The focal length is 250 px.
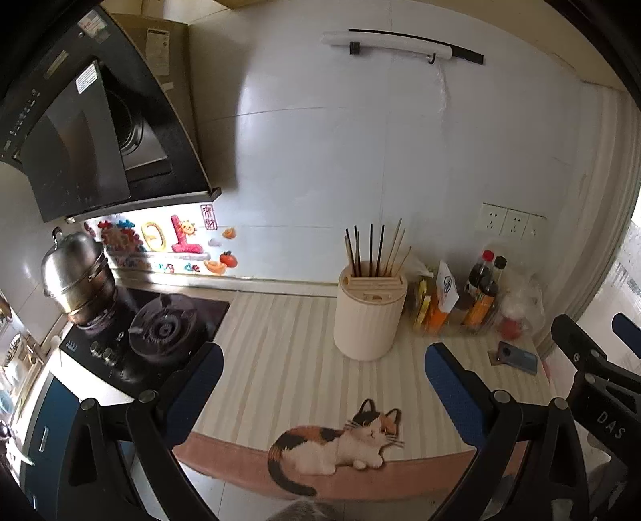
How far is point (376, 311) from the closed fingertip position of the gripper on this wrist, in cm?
33.6

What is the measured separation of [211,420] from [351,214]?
22.86 inches

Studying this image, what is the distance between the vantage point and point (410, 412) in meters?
0.446

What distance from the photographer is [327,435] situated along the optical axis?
418 millimetres

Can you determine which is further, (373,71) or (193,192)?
(193,192)

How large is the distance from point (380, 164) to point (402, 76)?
8.17 inches

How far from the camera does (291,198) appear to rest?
56.3cm

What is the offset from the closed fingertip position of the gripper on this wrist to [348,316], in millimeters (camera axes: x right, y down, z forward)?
(53, 55, 357)

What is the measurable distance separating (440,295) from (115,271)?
1.234 meters

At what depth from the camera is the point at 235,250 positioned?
2.234 ft

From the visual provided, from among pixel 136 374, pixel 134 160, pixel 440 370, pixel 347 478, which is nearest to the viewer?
pixel 440 370

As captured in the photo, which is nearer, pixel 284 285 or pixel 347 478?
pixel 347 478

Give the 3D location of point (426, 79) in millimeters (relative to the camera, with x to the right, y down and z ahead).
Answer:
(210, -387, 345)

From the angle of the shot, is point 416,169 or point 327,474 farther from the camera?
point 416,169

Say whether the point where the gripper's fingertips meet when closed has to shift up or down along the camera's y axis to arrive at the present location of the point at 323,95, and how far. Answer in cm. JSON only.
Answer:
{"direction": "up", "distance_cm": 39.0}

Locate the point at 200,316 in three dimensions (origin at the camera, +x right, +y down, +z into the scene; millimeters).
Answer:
(-371, 134, 672)

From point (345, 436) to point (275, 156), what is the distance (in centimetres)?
61.7

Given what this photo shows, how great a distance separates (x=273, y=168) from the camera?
51.7 cm

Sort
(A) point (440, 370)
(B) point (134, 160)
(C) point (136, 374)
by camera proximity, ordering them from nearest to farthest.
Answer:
(A) point (440, 370), (B) point (134, 160), (C) point (136, 374)

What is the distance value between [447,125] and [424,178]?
0.138 meters

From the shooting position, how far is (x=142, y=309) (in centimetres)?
61.2

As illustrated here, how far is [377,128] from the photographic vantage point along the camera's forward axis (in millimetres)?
436

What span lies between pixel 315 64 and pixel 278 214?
36.9cm

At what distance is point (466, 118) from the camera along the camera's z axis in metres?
0.381

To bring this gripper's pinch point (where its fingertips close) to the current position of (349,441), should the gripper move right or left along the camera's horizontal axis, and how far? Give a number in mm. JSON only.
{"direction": "right", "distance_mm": 55}

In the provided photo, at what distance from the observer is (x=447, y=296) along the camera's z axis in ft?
1.709

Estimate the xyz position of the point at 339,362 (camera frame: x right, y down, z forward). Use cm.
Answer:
(4.3, 21.6, 56.1)
